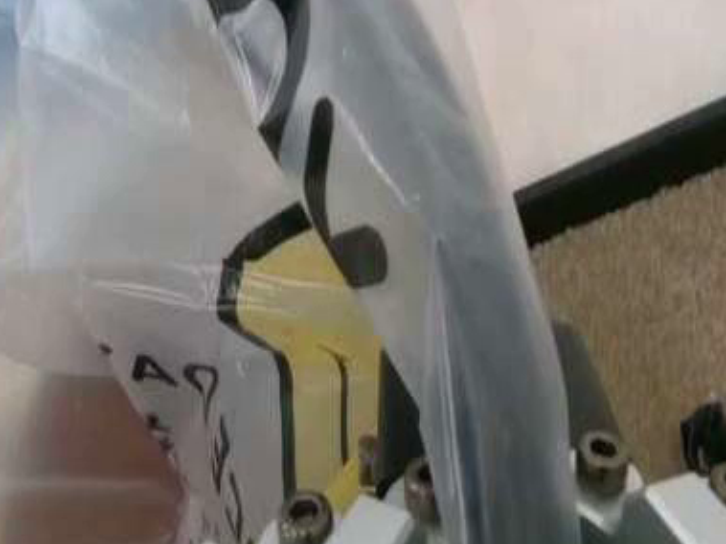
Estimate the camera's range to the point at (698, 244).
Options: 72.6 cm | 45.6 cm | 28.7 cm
45.6 cm
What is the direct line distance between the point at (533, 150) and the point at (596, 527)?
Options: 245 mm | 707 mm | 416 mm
416 mm
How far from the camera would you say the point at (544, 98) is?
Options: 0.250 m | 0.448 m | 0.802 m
0.448 m
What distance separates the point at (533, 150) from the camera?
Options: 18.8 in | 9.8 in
18.8 in
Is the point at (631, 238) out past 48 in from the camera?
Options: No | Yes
No
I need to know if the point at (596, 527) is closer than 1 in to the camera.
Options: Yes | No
No
